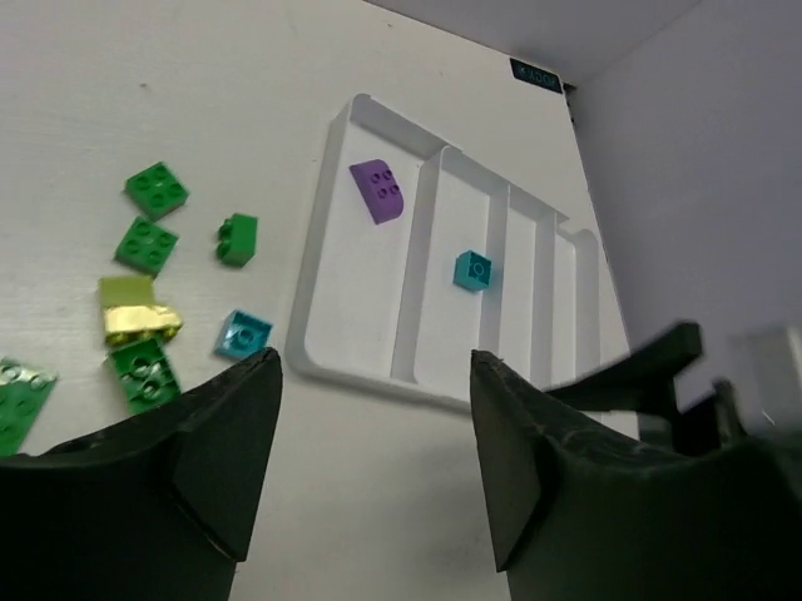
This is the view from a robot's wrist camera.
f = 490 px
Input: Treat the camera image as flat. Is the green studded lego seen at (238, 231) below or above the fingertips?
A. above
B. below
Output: A
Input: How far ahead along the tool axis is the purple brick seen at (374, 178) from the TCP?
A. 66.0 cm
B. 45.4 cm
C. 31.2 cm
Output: C
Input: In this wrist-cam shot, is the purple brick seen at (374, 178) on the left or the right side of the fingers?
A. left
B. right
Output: A
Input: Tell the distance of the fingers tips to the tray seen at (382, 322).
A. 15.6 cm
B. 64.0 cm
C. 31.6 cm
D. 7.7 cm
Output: C
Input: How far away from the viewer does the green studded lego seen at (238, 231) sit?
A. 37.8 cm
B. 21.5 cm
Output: A
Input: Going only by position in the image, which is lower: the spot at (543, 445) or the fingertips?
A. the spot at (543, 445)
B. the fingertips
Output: A
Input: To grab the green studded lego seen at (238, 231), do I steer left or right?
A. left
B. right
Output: A
